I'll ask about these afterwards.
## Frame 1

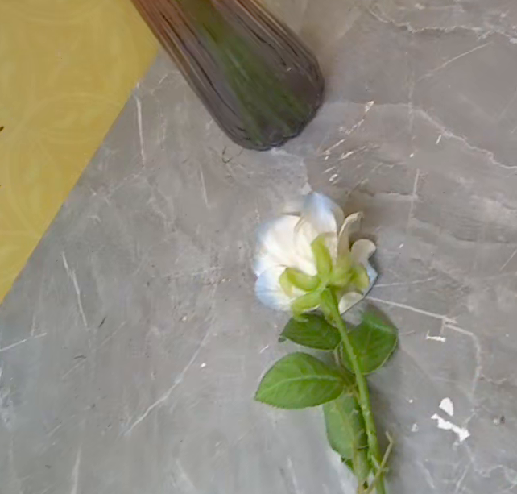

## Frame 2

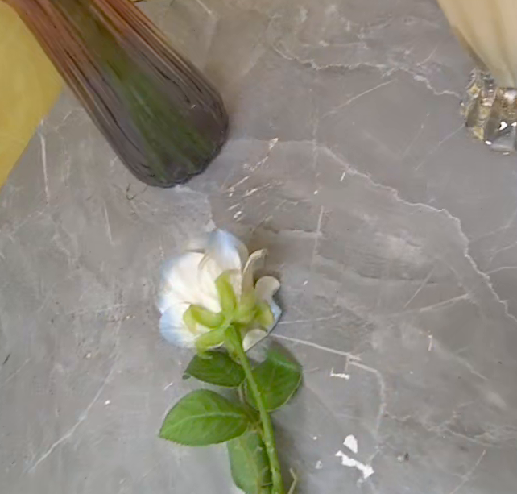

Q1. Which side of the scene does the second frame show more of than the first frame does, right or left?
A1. right

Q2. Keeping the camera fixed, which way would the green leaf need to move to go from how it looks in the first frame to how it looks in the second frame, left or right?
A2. left

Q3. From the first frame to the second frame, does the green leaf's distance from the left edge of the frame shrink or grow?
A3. shrink

